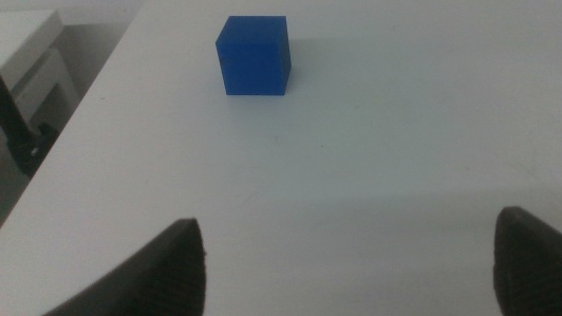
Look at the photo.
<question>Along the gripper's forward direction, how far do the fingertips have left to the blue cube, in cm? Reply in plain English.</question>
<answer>The blue cube: 26.5 centimeters.</answer>
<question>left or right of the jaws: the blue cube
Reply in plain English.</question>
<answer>Looks like left.</answer>
